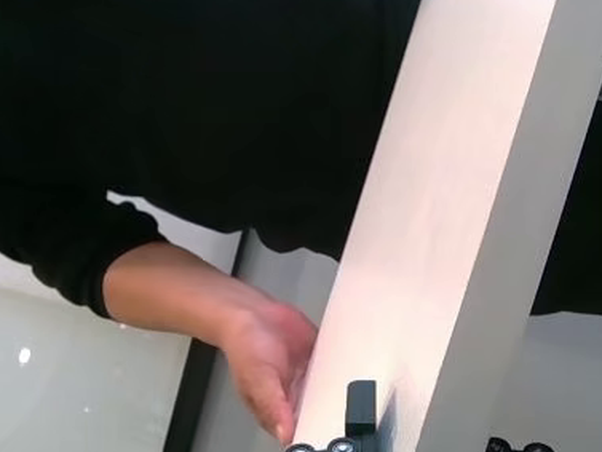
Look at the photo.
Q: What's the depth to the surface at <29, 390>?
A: 1284 millimeters
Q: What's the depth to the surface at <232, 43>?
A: 594 millimeters
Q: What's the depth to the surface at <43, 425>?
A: 1287 millimeters
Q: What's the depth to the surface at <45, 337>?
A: 1279 millimeters
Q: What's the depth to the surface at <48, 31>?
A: 577 millimeters
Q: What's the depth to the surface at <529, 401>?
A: 1280 millimeters
